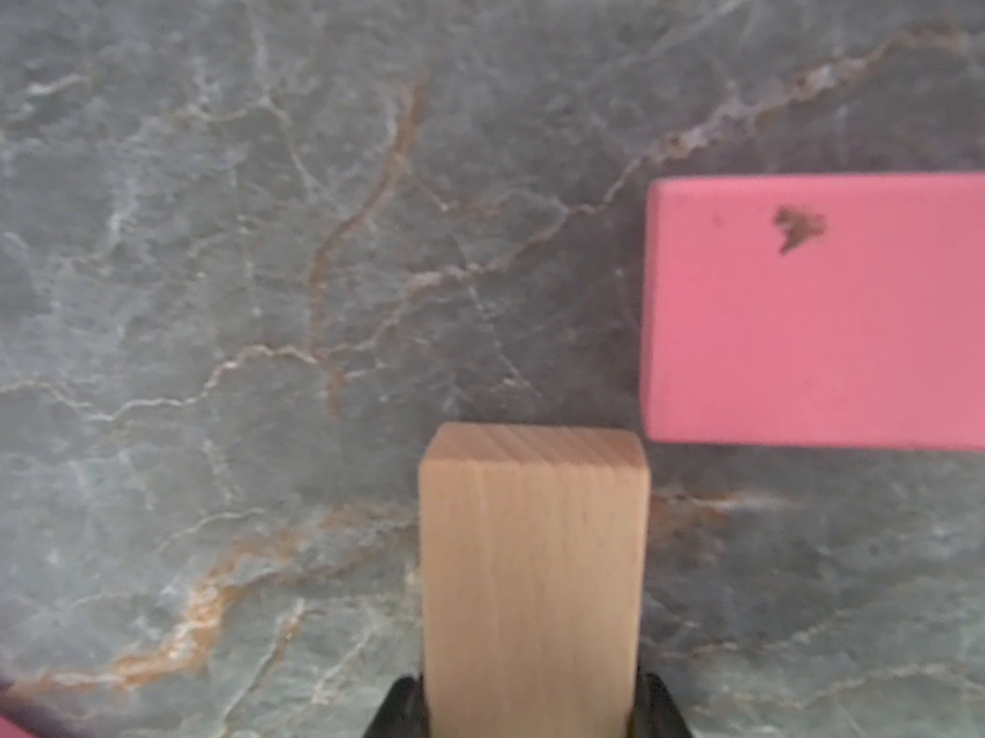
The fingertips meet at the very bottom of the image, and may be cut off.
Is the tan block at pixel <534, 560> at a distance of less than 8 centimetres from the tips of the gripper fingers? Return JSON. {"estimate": true}
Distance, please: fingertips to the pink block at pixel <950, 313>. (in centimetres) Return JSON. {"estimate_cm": 8.0}
